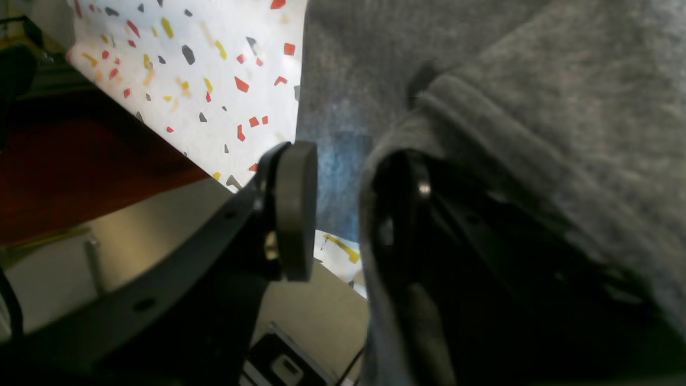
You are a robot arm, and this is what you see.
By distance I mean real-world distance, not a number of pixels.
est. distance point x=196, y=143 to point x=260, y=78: 9.7 centimetres
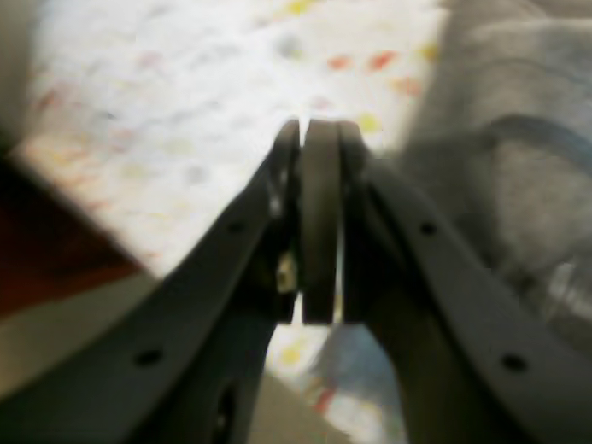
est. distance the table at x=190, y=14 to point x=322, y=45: 8.9 centimetres
